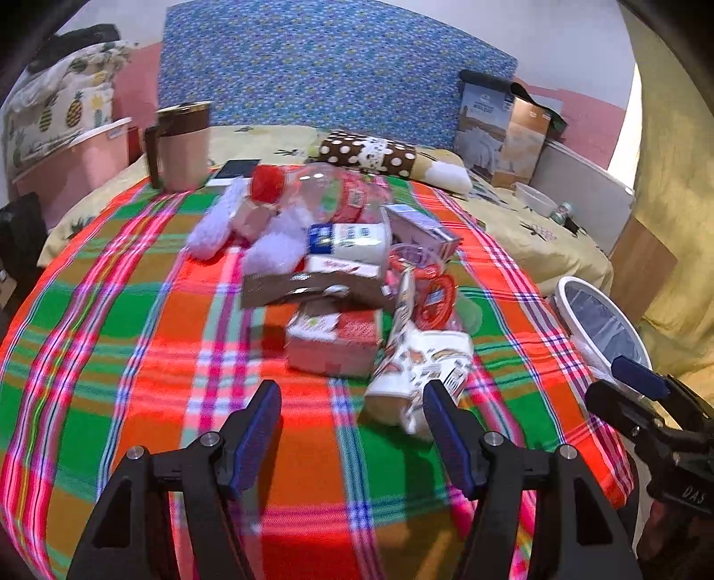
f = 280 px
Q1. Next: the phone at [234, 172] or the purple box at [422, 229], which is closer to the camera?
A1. purple box

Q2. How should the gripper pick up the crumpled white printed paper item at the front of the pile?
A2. Grip gently to avoid crushing it.

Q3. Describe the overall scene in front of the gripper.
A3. A mixed pile of small items, including boxes, plastic and crumpled paper, sits on a bright plaid cloth. Behind it are a tall mug, bedding and a blue patterned panel against the wall. Dark gripper fingers reach in from the bottom edge.

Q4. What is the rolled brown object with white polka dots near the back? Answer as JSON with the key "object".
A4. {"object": "pillow"}

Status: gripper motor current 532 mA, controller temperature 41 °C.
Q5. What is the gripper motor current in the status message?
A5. 532 mA

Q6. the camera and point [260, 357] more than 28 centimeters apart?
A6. no

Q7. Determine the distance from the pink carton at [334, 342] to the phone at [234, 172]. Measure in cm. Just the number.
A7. 35.8

